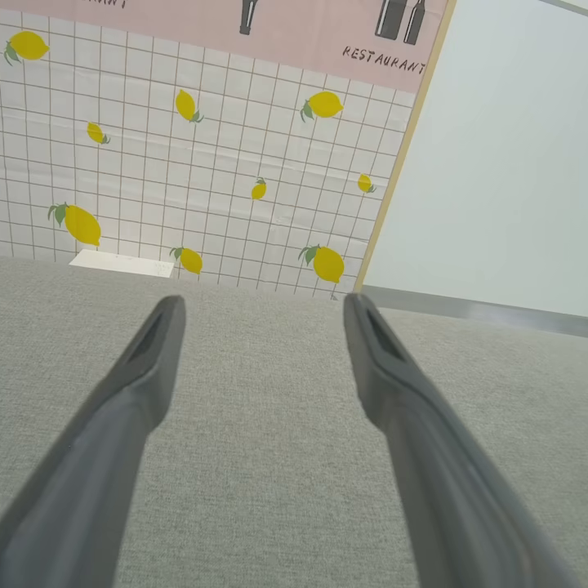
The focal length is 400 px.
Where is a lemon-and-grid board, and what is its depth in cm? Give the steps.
Pixel: (29, 135)
Endpoints: (78, 250), (104, 28)
Size in pixels = sqrt((104 - 78)^2 + (250 - 28)^2) = 224 px
Physical size: about 47.3 cm
Depth = focal length * physical size / size in pixels = 400 * 47.3 / 224 = 84.5 cm
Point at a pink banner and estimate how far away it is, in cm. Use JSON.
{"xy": [356, 39], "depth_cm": 76.3}
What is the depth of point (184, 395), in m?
0.28
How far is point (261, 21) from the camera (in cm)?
74.5
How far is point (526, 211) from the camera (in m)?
1.06
